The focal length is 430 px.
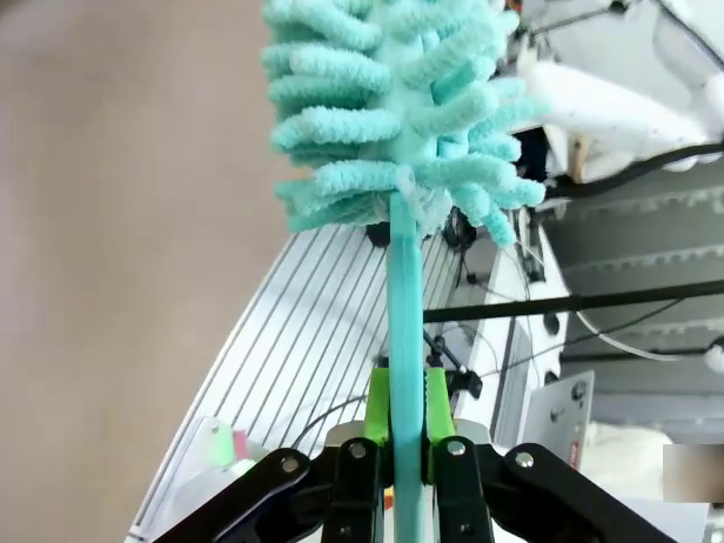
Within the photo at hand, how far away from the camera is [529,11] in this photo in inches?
75.68

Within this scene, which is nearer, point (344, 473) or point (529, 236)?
point (344, 473)

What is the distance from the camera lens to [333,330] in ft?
2.285

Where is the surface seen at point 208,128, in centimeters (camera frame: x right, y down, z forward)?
(-15.5, -14.5, 39.7)

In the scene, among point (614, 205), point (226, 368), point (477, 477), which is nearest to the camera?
point (477, 477)

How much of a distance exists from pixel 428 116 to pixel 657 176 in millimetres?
3815

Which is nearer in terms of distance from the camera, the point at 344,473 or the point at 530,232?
the point at 344,473

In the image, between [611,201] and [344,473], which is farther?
[611,201]

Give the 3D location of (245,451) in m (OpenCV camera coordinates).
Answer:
(-0.156, 0.239, 0.518)

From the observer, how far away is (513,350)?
96.2 centimetres

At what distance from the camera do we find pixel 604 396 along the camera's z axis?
239.0 centimetres

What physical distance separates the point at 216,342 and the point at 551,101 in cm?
61.2

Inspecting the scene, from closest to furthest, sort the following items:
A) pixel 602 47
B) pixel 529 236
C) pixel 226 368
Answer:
pixel 226 368, pixel 529 236, pixel 602 47

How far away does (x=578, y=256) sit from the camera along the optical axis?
119.70 inches

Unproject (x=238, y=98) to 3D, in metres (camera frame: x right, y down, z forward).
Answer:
(-0.136, -0.190, 0.429)

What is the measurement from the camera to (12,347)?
0.780 feet

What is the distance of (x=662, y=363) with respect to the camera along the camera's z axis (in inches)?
87.74

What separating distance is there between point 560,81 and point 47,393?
2.585ft

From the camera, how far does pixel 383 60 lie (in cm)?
10.7

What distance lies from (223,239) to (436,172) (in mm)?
335

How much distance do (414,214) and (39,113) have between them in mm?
341

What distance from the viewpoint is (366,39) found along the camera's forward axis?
10.4 cm

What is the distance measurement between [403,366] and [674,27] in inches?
33.85
